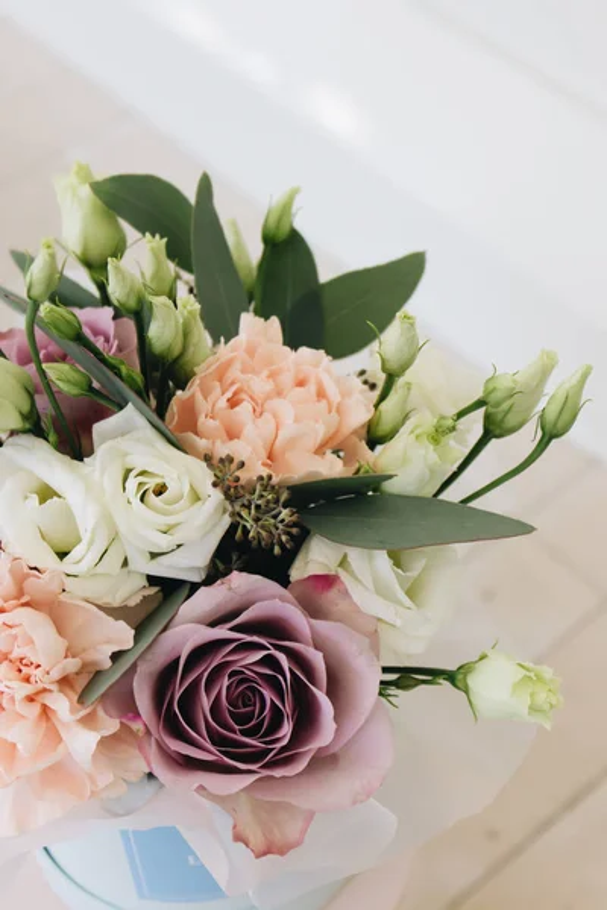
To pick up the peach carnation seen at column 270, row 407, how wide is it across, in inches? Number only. 2.6
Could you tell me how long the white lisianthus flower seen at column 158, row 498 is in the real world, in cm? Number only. 6.2
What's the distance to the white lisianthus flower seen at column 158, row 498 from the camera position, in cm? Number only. 55.0
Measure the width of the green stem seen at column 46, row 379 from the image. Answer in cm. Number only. 0.3
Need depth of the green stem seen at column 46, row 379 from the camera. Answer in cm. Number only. 57.6
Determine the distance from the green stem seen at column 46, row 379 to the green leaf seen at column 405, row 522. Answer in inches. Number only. 5.3
